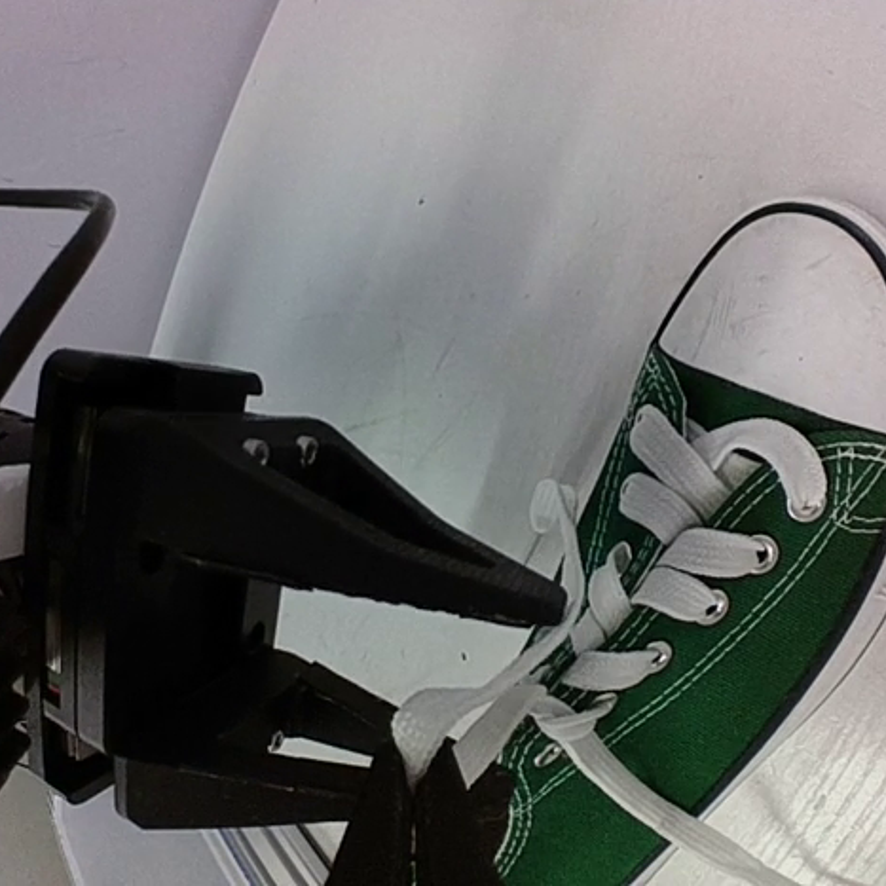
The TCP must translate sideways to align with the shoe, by 7.5 centimetres to the right.
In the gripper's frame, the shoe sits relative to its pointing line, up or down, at 0.6 centimetres up.
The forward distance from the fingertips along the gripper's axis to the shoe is 5.2 centimetres.
